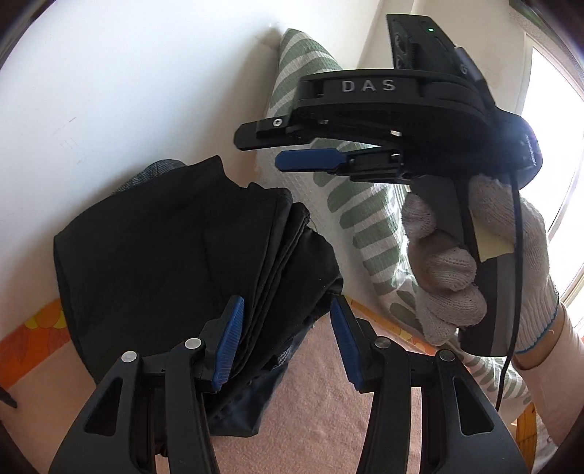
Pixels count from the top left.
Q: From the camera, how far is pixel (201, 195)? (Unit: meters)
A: 0.222 m
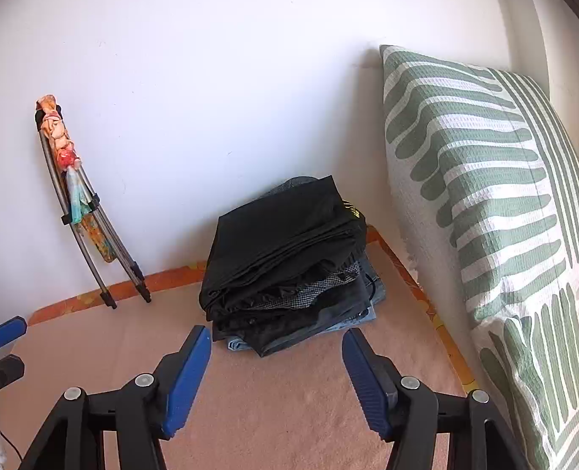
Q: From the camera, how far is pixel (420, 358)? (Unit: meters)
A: 0.290 m
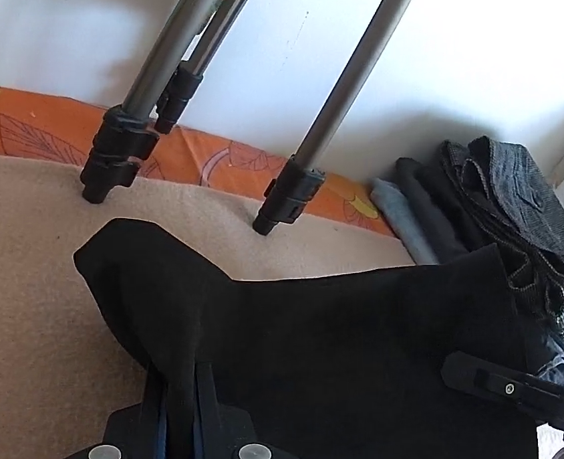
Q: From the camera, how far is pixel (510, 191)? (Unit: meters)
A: 0.378 m
